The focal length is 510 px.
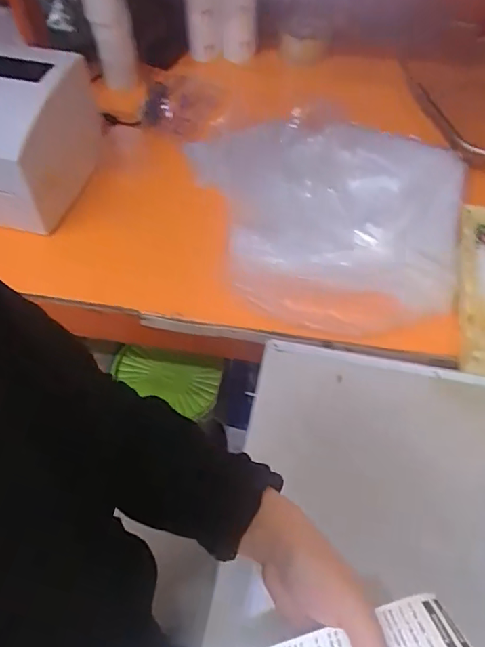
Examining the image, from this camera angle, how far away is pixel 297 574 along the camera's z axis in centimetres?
30.2

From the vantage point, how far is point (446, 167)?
2.483 feet

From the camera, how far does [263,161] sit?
0.778 m

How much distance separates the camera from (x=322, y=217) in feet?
2.351

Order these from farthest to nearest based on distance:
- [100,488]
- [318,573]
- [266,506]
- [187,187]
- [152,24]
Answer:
[152,24]
[187,187]
[100,488]
[266,506]
[318,573]

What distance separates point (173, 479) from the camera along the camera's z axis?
37.5cm

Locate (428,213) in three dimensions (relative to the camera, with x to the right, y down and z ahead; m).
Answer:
(0.263, -0.156, 0.729)

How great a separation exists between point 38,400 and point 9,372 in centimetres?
2.8

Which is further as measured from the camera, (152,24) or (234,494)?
(152,24)

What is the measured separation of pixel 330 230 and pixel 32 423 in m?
0.475

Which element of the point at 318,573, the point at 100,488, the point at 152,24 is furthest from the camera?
the point at 152,24

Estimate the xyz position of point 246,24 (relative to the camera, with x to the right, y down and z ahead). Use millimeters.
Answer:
(7, -525, 909)

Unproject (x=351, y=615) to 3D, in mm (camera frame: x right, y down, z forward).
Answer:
(61, 162, 283)

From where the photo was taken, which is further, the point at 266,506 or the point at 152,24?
the point at 152,24

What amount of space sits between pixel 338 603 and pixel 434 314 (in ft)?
1.400

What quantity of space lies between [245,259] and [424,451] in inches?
12.56

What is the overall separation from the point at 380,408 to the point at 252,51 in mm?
703

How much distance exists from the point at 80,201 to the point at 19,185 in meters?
0.195

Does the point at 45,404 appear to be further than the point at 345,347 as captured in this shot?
No

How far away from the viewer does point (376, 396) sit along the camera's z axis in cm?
58.3

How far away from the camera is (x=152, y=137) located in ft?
2.771

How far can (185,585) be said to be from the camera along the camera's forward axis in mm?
1097

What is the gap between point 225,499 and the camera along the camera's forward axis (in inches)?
14.54
